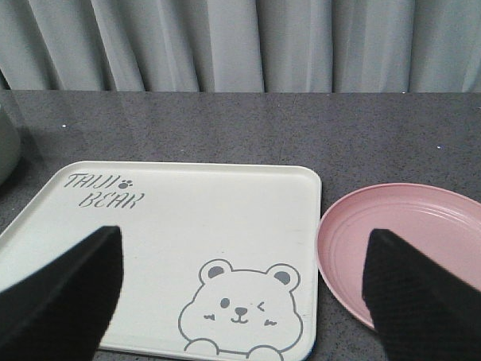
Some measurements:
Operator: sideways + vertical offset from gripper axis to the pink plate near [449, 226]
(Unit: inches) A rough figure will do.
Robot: Right 9 inches / down 6 inches
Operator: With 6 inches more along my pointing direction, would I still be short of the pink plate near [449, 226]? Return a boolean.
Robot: True
